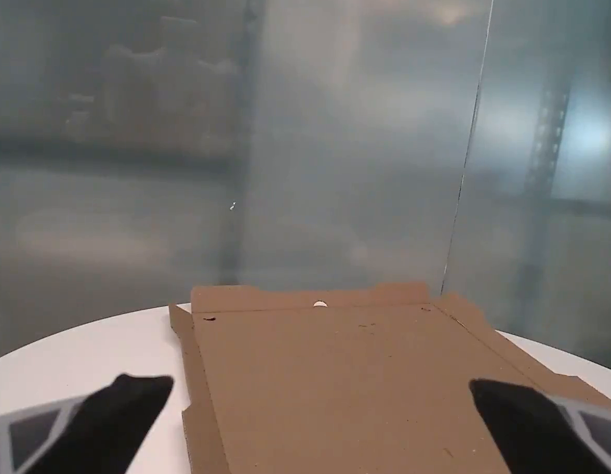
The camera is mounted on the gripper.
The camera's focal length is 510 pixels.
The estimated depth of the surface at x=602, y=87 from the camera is 112.2 cm.
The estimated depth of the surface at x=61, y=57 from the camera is 73.8 cm.
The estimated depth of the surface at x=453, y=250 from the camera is 108.0 cm.
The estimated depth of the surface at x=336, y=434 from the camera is 47.8 cm.
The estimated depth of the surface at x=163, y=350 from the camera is 61.3 cm.
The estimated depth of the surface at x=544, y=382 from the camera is 60.9 cm.
